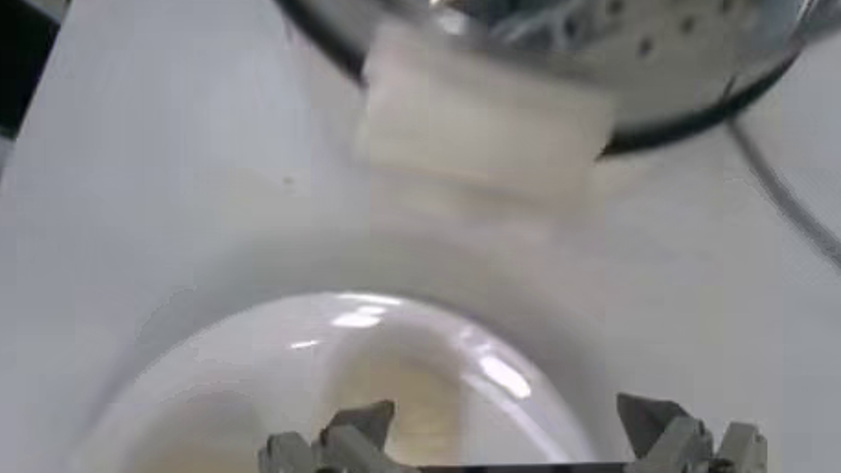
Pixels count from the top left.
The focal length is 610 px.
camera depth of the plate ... 13.2 inches
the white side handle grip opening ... 1.6 inches
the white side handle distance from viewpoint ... 7.9 inches
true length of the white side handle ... 3.1 inches
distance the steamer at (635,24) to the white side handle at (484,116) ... 4.6 inches
